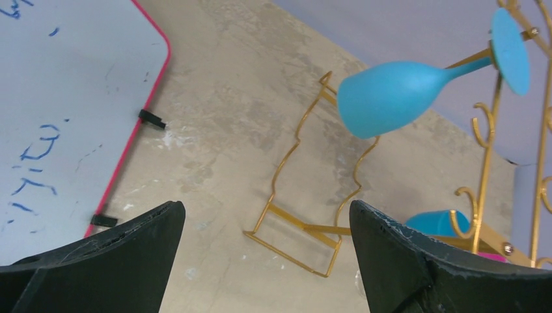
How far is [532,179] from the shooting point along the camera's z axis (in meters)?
0.794

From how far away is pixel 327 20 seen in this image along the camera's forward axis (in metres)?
0.573

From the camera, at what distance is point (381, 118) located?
315mm

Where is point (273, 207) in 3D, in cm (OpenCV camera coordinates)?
(-1.1, 8.1, 47.7)

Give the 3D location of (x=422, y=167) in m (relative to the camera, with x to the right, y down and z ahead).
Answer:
(0.334, 0.019, 0.655)

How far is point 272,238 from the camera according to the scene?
47.8 cm

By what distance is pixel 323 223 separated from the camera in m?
0.522

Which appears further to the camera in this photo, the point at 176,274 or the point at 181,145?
the point at 181,145

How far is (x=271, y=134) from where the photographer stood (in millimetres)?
510

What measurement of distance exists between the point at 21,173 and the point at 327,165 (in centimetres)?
44.5

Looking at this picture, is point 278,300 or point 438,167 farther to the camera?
point 438,167

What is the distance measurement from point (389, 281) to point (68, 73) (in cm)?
35.9

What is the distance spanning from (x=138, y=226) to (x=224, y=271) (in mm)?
369

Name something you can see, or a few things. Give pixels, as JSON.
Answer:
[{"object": "wine glass", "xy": [384, 98]}]

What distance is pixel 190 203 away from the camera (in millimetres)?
434

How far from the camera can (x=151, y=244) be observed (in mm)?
111

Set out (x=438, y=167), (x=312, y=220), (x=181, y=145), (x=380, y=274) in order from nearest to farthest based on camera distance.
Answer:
1. (x=380, y=274)
2. (x=181, y=145)
3. (x=312, y=220)
4. (x=438, y=167)

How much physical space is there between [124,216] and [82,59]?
0.694 feet
